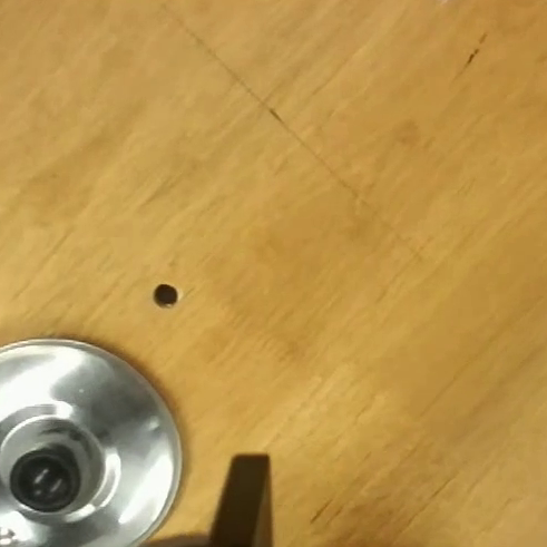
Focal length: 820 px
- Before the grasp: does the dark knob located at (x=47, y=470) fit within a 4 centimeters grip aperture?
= Yes.
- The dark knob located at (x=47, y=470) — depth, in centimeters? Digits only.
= 30.0
